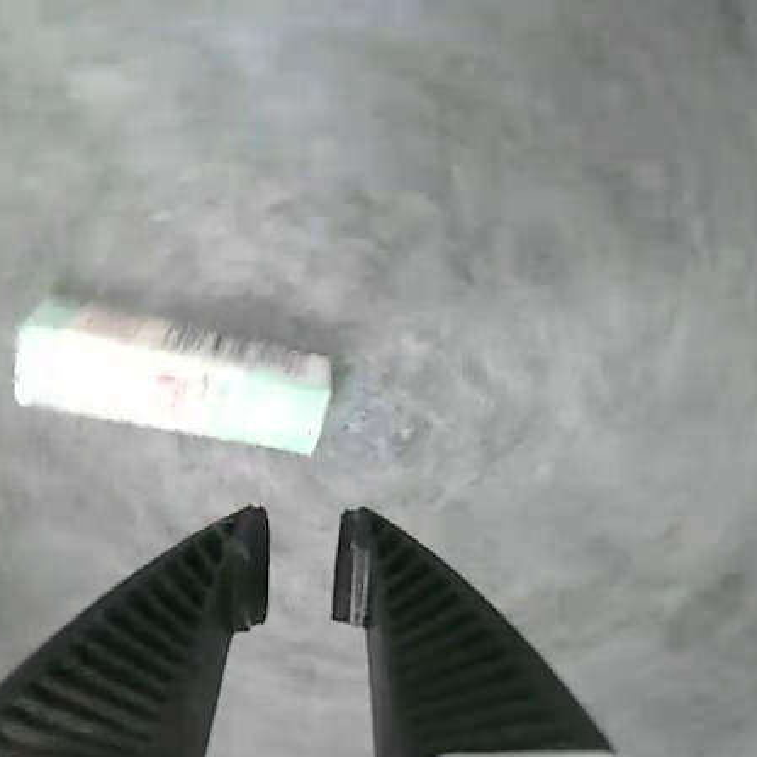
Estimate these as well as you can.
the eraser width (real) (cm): 2.1
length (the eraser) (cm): 5.9
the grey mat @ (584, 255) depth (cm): 14.8
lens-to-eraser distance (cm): 14.5
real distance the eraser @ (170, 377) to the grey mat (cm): 8.3
